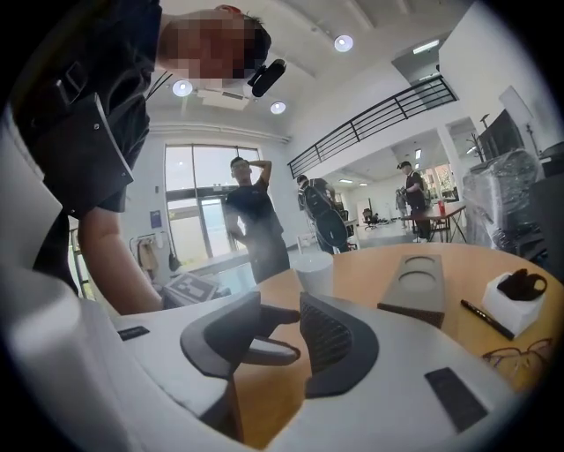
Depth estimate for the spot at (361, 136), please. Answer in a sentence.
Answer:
From the lens, the spot at (361, 136) is about 13.0 feet away.
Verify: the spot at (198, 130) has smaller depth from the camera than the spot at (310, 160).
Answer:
yes
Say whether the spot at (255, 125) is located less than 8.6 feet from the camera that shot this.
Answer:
no
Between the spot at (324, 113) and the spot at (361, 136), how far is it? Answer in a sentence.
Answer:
Measured in 3D, the distance from the spot at (361, 136) to the spot at (324, 113) is 7.0 feet.
